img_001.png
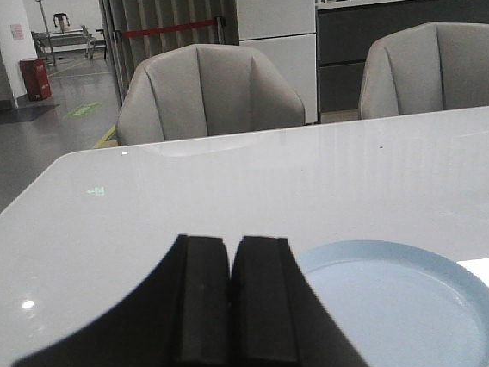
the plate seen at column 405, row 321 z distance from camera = 36 cm
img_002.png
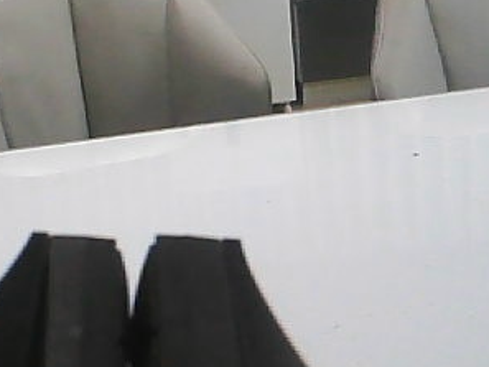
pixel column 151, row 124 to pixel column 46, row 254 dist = 108 cm
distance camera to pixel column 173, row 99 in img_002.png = 116 cm
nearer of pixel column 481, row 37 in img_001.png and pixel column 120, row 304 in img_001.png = Pixel column 120, row 304 in img_001.png
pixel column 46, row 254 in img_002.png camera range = 11 cm
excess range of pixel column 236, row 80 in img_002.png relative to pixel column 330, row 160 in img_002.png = 33 cm
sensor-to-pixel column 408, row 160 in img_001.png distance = 68 cm
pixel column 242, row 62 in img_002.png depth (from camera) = 112 cm
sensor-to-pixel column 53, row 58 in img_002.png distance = 116 cm
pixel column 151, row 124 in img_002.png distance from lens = 118 cm
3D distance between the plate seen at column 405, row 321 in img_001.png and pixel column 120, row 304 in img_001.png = 33 cm
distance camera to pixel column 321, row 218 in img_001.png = 53 cm
